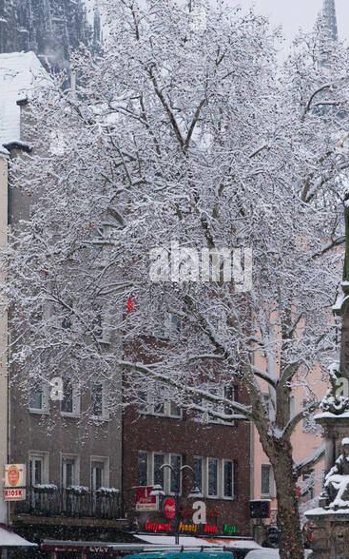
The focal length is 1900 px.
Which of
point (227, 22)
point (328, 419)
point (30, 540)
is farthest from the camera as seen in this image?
point (30, 540)

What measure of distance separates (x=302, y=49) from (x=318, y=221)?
5.23 m

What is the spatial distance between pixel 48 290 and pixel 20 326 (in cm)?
218

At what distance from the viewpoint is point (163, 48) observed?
44.8 m

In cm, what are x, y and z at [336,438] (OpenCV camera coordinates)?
(313, 308, 3676)

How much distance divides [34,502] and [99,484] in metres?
4.74

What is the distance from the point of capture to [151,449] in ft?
228

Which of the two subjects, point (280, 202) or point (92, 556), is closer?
point (280, 202)

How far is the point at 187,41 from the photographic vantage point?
1766 inches

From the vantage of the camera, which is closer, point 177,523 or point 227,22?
point 227,22

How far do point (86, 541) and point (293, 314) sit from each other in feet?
70.1

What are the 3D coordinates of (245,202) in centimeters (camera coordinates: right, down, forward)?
(159, -173, 4245)

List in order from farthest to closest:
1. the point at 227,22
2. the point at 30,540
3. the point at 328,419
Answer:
the point at 30,540, the point at 227,22, the point at 328,419

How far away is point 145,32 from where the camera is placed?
45429mm

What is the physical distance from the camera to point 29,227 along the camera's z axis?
52559 mm

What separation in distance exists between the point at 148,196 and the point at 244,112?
296cm

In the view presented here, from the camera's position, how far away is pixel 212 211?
4315 centimetres

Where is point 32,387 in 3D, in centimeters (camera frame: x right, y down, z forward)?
(-379, 289, 5102)

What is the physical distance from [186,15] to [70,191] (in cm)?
498

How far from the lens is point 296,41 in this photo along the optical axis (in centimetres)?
4725

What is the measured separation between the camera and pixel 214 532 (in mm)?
71526

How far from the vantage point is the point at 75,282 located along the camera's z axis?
46355 mm

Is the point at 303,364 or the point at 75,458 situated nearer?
the point at 303,364
